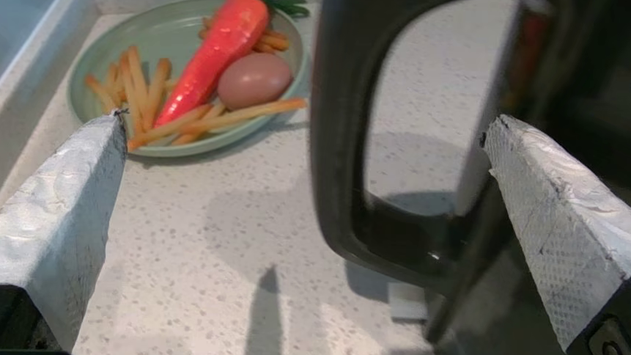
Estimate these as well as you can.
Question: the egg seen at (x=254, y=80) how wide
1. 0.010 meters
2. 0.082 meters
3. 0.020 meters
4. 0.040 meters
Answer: 4

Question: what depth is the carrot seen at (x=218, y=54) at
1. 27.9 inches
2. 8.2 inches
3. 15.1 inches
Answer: 3

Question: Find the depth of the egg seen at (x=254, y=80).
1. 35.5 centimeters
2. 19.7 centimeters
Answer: 1

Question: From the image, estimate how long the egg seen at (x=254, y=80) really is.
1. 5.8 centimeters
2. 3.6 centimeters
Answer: 1

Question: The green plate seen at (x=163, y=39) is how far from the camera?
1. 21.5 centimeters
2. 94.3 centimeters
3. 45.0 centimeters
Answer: 3

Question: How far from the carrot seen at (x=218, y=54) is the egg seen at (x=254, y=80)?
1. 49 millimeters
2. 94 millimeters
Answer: 1

